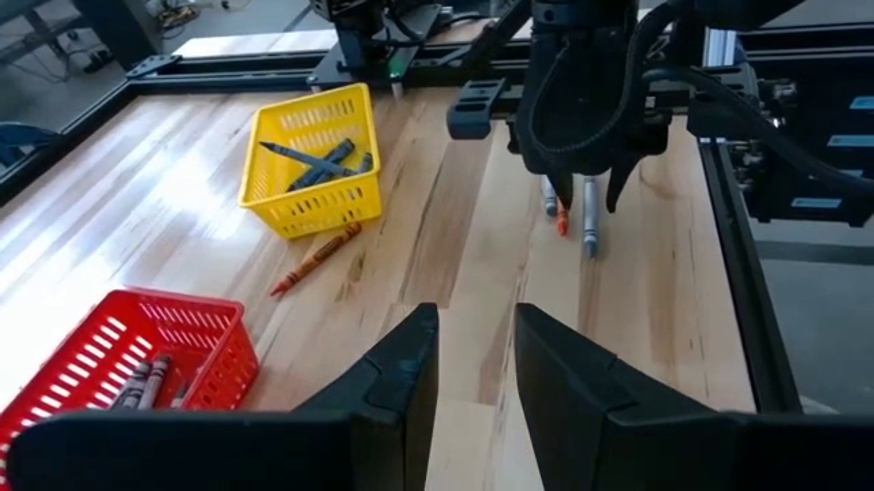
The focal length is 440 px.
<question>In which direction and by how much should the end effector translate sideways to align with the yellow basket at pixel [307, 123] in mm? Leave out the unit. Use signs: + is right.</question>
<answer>-147</answer>
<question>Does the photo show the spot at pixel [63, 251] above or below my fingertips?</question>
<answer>above</answer>
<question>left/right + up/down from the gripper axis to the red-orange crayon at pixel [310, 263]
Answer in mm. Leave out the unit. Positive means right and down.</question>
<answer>-116, 78</answer>
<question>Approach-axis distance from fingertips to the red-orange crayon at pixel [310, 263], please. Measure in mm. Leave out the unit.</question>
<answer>237</answer>
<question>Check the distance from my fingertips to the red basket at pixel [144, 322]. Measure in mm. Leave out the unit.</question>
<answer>301</answer>
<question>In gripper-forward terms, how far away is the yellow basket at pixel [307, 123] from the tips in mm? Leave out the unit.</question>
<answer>373</answer>
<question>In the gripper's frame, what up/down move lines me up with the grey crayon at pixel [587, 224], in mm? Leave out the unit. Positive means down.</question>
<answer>42</answer>
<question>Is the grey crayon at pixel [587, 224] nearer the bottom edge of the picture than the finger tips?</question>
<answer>no</answer>
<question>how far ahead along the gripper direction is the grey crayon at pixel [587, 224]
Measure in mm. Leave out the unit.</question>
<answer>227</answer>
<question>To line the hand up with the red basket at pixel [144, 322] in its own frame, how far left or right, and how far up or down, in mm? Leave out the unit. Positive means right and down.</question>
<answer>-221, 100</answer>
